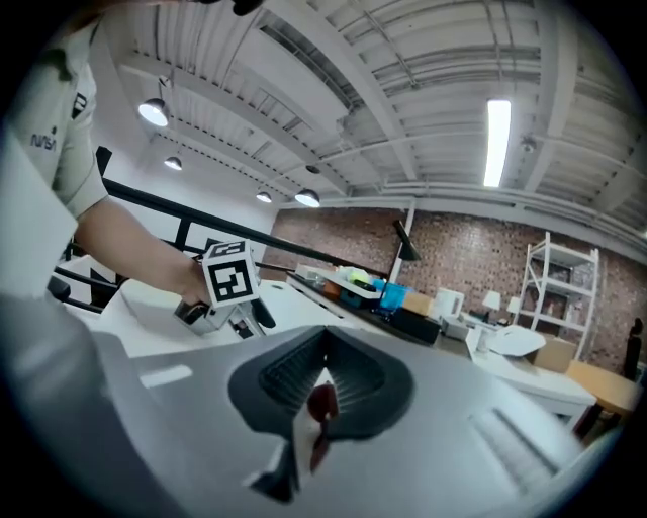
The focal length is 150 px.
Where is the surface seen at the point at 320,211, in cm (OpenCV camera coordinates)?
(-12.3, -130.5, 472.4)

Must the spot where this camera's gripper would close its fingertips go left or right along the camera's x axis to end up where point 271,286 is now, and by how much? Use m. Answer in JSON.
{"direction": "left", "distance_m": 0.227}

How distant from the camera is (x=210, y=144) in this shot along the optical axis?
296.1 centimetres

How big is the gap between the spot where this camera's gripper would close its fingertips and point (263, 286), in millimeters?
558

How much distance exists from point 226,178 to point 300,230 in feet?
10.674

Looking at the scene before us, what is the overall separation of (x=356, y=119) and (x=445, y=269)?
8.998 feet

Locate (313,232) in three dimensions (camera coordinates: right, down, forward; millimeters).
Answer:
(-342, -654, 4708)

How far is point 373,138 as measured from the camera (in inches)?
80.76

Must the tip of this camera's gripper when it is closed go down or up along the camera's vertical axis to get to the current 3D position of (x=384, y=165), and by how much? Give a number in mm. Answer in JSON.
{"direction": "up", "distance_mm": 1720}

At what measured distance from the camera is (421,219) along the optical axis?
8.592 ft

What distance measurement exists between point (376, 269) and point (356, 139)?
2.461 metres

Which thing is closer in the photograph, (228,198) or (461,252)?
(461,252)

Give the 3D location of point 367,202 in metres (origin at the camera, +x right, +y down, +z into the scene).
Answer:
(1.029, -1.214, 3.506)

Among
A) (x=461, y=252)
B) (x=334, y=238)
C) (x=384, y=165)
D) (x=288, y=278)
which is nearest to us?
(x=288, y=278)

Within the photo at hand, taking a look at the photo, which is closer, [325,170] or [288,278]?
[288,278]

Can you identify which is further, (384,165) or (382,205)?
(382,205)

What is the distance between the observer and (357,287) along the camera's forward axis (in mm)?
748

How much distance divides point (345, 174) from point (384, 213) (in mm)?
1356

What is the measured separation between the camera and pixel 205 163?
12.769ft

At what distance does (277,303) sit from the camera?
49.0 cm

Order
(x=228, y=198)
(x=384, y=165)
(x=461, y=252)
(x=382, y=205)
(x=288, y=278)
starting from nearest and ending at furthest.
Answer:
(x=288, y=278) → (x=461, y=252) → (x=384, y=165) → (x=382, y=205) → (x=228, y=198)

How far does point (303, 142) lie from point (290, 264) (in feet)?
12.054

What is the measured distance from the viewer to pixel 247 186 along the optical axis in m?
5.011

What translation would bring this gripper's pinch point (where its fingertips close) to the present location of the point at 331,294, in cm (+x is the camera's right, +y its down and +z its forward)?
(4.4, 19.6, 77.9)

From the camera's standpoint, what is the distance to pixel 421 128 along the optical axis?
61.10 inches

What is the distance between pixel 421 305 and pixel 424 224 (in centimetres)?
257.7

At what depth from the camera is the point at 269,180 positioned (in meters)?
4.499
